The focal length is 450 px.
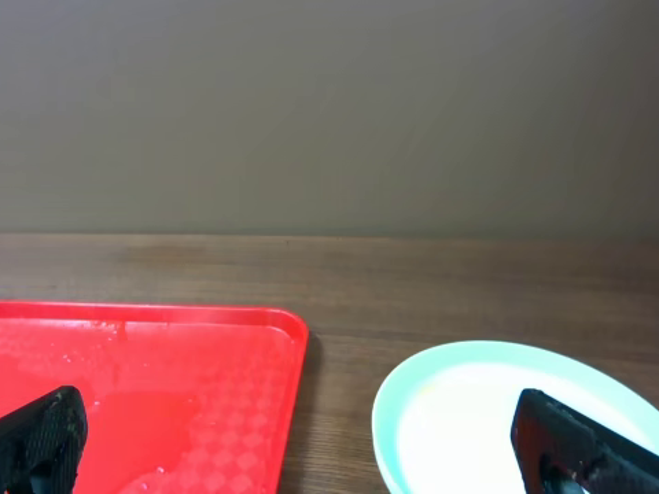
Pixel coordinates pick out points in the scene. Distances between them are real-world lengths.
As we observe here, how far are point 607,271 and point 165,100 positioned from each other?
59.0cm

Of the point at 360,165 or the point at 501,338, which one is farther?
the point at 360,165

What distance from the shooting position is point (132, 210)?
2.199 feet

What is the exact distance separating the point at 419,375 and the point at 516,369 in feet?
0.258

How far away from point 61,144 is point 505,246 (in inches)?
25.56

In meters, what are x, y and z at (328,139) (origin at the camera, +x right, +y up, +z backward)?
(-0.002, 0.143, -0.592)

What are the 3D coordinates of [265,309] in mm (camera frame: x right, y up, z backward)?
(-64, -62, -440)

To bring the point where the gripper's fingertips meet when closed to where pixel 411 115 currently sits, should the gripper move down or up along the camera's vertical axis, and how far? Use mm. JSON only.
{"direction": "up", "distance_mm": 200}

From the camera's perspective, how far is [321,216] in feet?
2.099

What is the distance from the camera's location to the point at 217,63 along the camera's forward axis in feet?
1.851

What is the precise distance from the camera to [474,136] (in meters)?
0.572

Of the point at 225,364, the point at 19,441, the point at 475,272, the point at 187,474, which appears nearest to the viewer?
the point at 19,441

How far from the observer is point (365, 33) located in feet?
1.749

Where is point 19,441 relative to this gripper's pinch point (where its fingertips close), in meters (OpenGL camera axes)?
(-0.044, 0.002, 0.025)

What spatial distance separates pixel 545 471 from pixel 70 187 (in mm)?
742

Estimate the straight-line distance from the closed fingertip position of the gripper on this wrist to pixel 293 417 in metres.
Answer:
0.261

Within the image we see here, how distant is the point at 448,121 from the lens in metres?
0.567

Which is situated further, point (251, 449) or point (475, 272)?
point (475, 272)

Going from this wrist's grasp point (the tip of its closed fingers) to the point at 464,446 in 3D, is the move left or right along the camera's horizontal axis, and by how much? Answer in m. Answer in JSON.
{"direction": "right", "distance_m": 0.097}

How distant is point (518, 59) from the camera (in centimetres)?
53.1

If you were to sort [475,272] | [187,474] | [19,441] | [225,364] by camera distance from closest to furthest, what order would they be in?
[19,441], [187,474], [225,364], [475,272]

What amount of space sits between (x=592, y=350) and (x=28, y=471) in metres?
0.435

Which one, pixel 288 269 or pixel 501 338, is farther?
pixel 288 269

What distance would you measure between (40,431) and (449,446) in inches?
11.12

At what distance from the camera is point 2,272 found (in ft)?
1.887

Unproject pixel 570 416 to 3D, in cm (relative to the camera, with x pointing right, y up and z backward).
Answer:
(4.2, -3.0, -8.1)

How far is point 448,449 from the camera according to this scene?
0.994 ft
